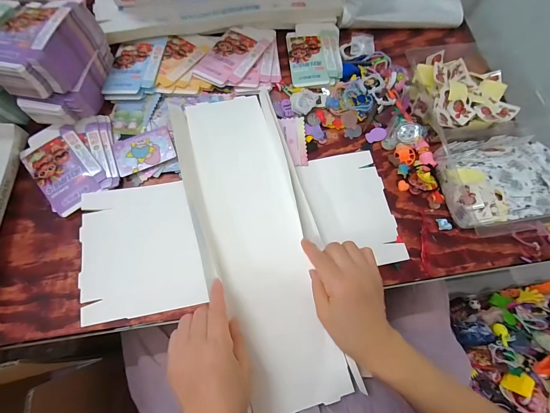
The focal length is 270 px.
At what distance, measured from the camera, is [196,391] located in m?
0.26

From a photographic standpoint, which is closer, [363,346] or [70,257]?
[363,346]

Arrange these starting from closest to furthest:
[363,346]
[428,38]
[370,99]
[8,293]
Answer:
[363,346] → [8,293] → [370,99] → [428,38]

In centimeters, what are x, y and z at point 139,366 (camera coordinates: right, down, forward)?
(-21.1, 25.0, 42.9)

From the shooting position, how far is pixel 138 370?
16.87 inches

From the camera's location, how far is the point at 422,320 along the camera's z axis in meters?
0.48

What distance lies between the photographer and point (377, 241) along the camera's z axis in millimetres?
407

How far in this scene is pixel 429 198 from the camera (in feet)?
1.42

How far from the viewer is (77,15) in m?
0.40

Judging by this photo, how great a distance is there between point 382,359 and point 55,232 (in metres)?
0.46

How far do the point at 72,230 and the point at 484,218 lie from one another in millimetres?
591

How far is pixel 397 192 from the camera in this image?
0.44 metres

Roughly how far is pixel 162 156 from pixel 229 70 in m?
0.19

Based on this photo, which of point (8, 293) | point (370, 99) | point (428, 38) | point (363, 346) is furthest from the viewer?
point (428, 38)

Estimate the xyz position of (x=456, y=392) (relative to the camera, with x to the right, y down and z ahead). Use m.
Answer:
(0.185, 0.189, 0.279)

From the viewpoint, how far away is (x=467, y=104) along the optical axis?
1.459ft

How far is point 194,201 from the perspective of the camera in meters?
0.39

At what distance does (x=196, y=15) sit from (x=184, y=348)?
0.53m

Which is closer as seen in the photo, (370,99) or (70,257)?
(70,257)

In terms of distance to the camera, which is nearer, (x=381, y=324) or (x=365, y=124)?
(x=381, y=324)

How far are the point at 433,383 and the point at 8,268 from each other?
1.767ft

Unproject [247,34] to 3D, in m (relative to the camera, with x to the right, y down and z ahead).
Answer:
(-0.051, -0.318, 0.506)

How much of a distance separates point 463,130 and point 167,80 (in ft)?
1.64
